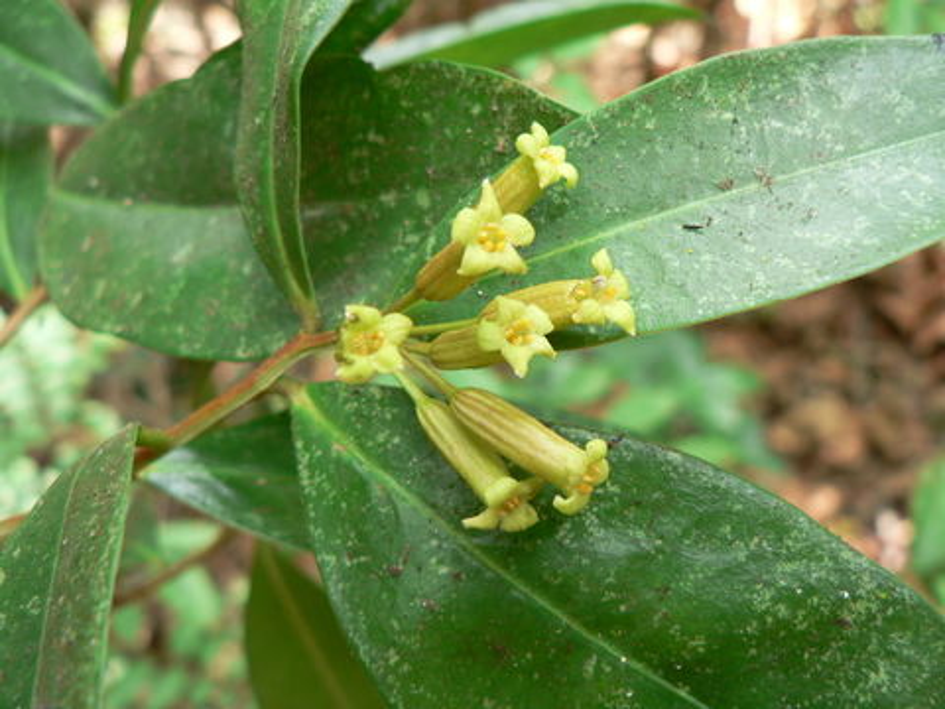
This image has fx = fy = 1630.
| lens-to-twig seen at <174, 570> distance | 10.7 inches. |
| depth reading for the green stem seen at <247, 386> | 7.6 inches. |
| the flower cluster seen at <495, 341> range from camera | 6.9 inches. |
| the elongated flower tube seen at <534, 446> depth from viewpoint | 6.9 inches. |
